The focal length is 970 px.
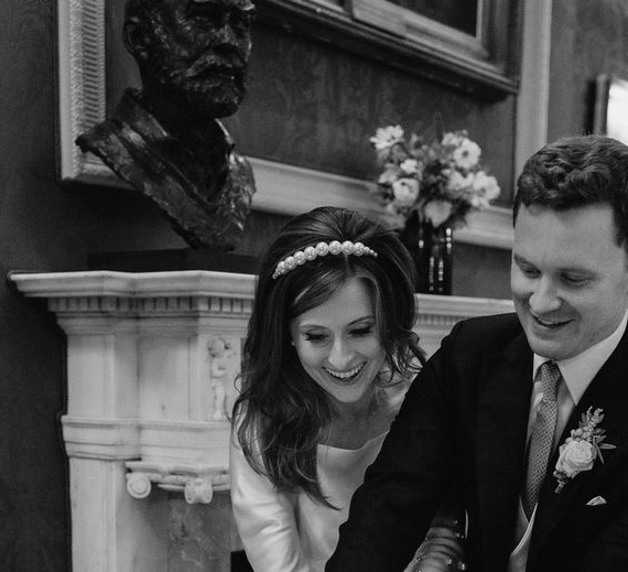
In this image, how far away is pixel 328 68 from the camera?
3511 millimetres

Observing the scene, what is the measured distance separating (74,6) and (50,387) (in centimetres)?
101

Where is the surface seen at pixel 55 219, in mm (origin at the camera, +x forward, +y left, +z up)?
(2590, 686, 175)

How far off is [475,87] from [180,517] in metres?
2.41

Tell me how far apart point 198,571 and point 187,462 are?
0.31 m

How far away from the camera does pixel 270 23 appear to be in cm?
321

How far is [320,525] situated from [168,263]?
0.85 m

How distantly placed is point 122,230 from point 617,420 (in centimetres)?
171

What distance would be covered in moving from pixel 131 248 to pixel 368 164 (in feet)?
3.95

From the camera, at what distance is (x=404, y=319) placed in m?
1.83

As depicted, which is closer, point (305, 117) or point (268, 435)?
point (268, 435)

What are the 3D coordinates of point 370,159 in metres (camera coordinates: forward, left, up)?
(3.68, -0.22, 0.48)

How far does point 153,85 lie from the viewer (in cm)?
250

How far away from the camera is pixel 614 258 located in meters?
1.31

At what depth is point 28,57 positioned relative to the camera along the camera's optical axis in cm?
254

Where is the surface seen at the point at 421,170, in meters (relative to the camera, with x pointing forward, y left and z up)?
(3.32, -0.37, 0.40)

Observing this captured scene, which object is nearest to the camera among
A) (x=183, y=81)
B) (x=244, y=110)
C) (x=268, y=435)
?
(x=268, y=435)

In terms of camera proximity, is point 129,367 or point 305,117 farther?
point 305,117

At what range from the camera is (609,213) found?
130 centimetres

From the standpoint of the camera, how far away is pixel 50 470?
8.41ft

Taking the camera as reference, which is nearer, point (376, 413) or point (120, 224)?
point (376, 413)

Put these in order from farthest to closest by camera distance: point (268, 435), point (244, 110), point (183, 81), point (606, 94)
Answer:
1. point (606, 94)
2. point (244, 110)
3. point (183, 81)
4. point (268, 435)

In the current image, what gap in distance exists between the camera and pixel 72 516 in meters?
2.58
